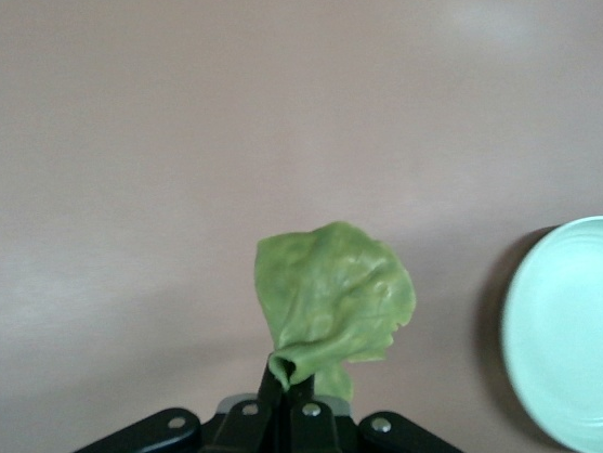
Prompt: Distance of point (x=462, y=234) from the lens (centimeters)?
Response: 35.0 centimeters

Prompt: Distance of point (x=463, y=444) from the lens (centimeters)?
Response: 33.3 centimeters

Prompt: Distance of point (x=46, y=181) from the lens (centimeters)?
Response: 31.1 centimeters

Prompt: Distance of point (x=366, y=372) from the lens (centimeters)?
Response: 32.9 centimeters

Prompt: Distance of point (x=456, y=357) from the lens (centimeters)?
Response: 33.9 centimeters

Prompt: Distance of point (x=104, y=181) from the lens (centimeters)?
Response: 31.6 centimeters

